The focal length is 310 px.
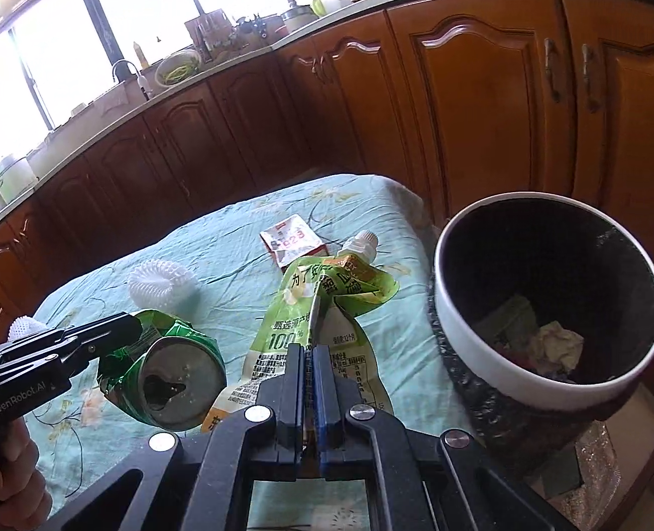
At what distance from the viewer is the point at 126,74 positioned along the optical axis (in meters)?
1.347

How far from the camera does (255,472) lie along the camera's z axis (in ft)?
0.213

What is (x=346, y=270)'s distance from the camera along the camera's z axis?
16.4 centimetres

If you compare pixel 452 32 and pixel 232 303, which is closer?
pixel 232 303

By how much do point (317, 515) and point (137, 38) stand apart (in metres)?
2.320

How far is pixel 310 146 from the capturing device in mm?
1571

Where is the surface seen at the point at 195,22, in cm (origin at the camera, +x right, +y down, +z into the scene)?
(-72.7, -142.8, 125.8)

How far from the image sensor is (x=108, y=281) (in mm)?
449

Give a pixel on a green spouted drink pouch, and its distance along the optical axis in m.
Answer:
(323, 319), 0.144 m

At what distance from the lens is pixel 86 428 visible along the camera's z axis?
215mm

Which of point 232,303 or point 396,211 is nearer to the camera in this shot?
point 232,303

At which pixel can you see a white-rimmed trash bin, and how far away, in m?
(543,379), 0.124 m

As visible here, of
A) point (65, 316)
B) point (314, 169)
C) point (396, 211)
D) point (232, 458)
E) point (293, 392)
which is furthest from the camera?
point (314, 169)

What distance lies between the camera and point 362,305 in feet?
0.525

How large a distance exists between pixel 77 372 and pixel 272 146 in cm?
153.9

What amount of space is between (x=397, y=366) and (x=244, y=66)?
151.9 cm

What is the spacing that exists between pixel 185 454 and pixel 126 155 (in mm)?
1563

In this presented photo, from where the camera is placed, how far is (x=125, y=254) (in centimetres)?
140.4

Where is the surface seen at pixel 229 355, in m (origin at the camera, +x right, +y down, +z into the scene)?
(-0.084, 0.078, 0.251)
